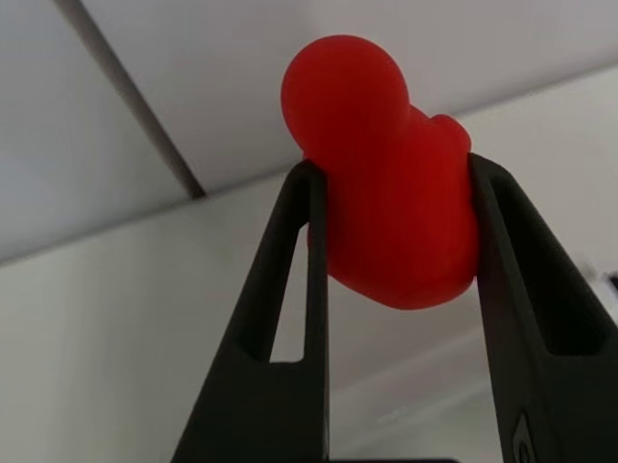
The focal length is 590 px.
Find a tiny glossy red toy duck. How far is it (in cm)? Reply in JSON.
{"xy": [390, 181], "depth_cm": 11.4}
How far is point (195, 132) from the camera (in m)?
0.201
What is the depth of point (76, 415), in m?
0.193
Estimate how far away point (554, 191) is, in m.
0.215
